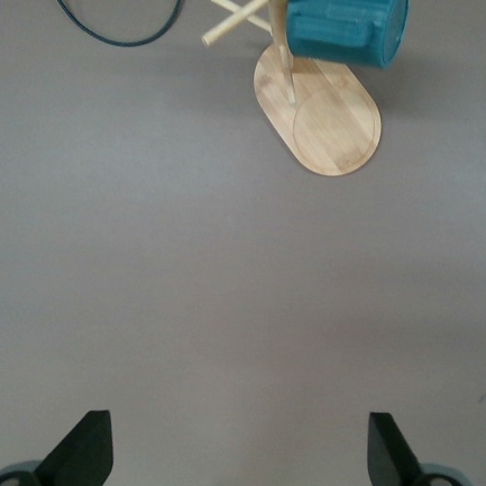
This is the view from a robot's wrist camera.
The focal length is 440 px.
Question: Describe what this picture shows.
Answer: A wrist-camera view looks down at a plain grey surface, with a teal mug on a wooden peg stand at the top and two black gripper fingers at the bottom.

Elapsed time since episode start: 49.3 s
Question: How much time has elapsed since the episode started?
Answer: 49.3 s have elapsed since the episode started.

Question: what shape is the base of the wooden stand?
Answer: Elongated oval with rounded ends

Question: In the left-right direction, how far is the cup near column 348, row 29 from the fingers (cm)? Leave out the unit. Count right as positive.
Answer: 8.3

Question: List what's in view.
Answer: A teal mug, a wooden stand with pegs, a dark cable, a grey surface and two black gripper fingers.

